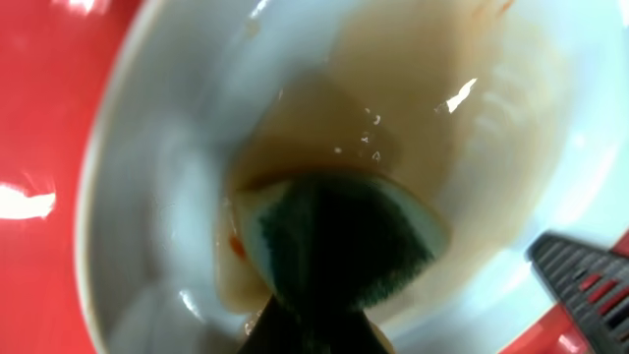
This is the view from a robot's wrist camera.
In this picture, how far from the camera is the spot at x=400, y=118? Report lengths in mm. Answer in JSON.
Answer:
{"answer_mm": 106}
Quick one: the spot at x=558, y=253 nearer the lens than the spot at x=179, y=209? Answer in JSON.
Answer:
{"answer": false}
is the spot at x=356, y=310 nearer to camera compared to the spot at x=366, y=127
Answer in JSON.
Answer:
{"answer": true}
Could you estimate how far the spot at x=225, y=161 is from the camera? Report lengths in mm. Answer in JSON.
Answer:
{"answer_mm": 91}
